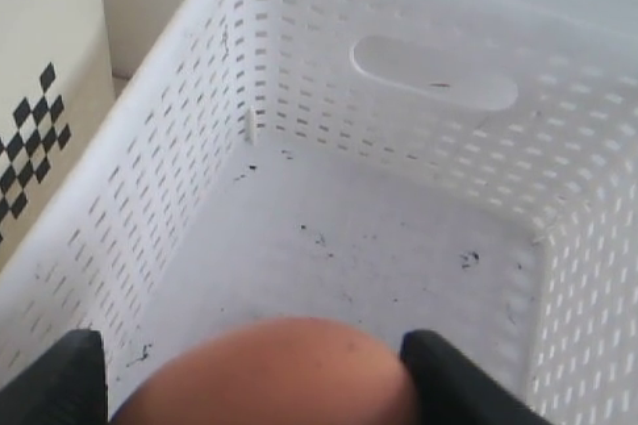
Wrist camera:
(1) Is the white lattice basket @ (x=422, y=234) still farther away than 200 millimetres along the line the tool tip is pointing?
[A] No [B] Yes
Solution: A
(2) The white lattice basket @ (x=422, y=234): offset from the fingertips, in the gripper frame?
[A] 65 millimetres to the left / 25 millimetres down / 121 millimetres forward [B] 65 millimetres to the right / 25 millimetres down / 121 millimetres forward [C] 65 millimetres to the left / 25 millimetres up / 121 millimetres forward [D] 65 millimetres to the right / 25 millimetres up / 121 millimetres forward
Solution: B
